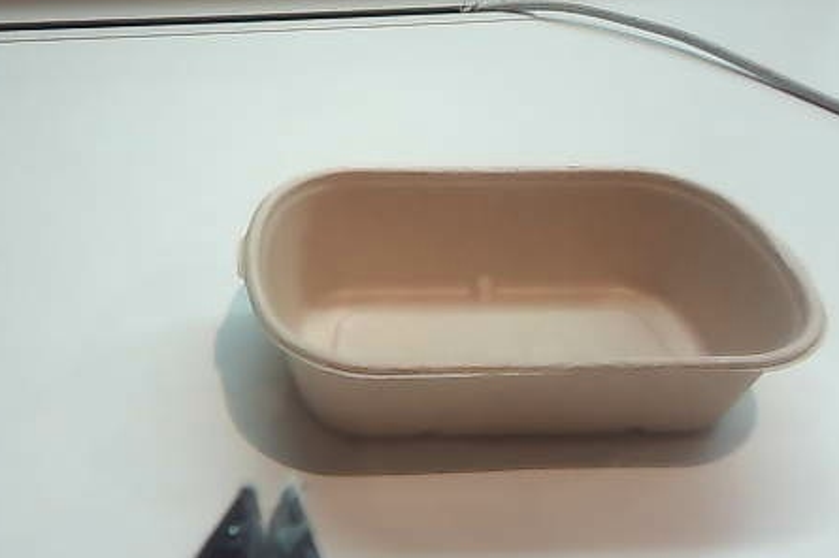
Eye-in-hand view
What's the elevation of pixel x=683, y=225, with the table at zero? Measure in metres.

0.036

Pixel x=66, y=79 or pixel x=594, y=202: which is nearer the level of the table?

pixel x=66, y=79

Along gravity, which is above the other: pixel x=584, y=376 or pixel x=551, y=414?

pixel x=584, y=376

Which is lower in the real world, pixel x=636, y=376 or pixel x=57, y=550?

pixel x=57, y=550

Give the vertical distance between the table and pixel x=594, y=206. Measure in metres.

0.038

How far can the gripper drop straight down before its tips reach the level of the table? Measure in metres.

0.141

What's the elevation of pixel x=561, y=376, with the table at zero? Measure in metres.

0.042

